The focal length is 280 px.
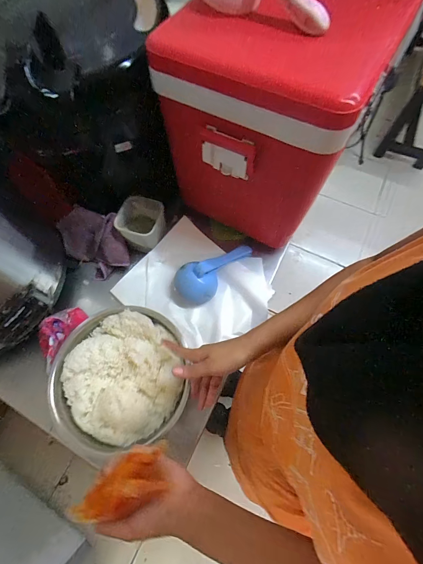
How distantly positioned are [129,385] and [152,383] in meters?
0.041

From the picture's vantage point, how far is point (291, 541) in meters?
0.327

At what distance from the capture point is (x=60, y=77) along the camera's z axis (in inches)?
17.34

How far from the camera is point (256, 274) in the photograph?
642 millimetres

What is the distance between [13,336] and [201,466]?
931 mm

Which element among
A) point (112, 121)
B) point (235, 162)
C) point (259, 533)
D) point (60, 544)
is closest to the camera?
point (259, 533)

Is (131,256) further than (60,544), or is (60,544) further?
(60,544)

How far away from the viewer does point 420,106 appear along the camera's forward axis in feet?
5.112

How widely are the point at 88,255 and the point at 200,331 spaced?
32.8cm

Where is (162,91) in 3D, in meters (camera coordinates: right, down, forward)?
(-0.077, -0.296, 0.417)

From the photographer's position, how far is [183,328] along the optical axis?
23.58 inches

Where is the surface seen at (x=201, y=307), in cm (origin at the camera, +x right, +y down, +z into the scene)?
(-2.6, 5.2, 62.3)

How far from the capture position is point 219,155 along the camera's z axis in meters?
0.455

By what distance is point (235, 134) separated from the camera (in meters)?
0.415

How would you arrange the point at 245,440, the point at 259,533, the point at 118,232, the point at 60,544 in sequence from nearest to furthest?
1. the point at 259,533
2. the point at 245,440
3. the point at 118,232
4. the point at 60,544

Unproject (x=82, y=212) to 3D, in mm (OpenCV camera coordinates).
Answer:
(-299, -162, 625)

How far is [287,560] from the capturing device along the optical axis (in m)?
0.314

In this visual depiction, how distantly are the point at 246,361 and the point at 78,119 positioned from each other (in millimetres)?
512

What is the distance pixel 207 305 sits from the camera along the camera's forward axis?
24.54 inches

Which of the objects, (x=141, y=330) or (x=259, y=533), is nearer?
(x=259, y=533)

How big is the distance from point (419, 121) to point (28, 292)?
205.1 cm

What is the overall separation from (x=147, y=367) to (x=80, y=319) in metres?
0.215

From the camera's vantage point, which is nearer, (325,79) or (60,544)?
(325,79)
